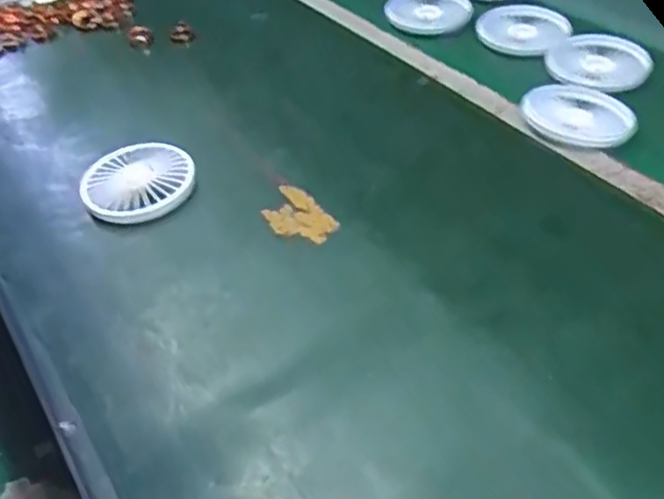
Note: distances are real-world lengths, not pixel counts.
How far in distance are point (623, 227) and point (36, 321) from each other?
397mm

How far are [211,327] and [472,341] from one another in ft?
0.542

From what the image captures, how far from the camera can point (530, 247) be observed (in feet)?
1.470

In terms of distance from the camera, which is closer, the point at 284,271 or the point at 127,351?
the point at 127,351

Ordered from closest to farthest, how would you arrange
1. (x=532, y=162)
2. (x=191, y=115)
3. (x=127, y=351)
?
(x=127, y=351), (x=532, y=162), (x=191, y=115)

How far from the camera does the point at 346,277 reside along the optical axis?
1.442ft

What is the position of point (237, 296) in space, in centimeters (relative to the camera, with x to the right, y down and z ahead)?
(-6.3, 3.1, 43.2)

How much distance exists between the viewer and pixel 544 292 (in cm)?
41.8

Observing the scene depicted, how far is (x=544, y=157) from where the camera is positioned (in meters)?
0.516

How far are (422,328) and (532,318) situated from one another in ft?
0.226

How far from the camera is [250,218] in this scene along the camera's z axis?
491mm

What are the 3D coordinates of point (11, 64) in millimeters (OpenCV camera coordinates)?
(-354, -204, 714)

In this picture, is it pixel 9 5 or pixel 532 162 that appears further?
pixel 9 5

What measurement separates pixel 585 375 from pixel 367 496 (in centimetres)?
14.1

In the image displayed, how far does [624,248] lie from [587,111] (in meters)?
0.162

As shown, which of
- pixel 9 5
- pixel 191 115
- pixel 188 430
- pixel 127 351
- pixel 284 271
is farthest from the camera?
pixel 9 5

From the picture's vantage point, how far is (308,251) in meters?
0.461

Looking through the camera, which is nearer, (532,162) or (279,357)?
(279,357)

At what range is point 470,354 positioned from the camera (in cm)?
38.7

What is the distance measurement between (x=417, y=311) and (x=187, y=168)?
23.0cm

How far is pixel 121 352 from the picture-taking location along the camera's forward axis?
1.327 ft

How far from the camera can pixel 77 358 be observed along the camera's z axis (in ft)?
1.324

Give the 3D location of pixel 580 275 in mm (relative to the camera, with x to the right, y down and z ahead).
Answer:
(163, 17, 424)
